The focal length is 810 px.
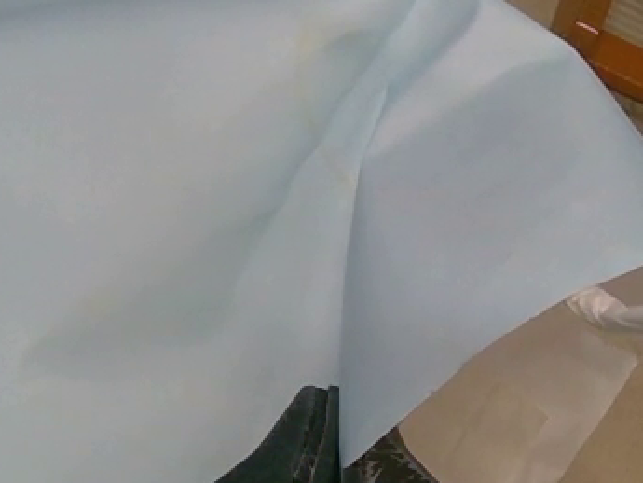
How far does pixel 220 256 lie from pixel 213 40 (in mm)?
74

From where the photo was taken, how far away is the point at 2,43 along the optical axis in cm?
29.5

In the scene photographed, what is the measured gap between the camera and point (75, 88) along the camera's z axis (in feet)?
0.950

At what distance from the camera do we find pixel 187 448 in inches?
10.74

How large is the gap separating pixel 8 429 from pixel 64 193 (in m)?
0.081

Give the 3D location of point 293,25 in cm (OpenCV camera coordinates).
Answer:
(-0.9, -7.1, 27.0)

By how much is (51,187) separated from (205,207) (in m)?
0.053

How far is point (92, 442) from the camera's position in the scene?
27.1cm

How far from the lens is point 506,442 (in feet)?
1.026

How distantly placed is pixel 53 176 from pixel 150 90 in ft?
0.146

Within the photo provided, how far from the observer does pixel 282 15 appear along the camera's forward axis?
0.894 ft

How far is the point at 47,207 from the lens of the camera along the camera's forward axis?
0.930 ft

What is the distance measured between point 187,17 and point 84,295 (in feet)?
0.335

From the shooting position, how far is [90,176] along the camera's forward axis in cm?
28.4

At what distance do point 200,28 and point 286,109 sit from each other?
0.044 m

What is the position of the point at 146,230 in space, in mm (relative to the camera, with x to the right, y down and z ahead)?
(-59, -4, 281)

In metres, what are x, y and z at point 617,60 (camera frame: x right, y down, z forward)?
(0.127, -0.077, 0.336)

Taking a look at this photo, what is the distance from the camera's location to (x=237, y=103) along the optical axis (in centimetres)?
27.8
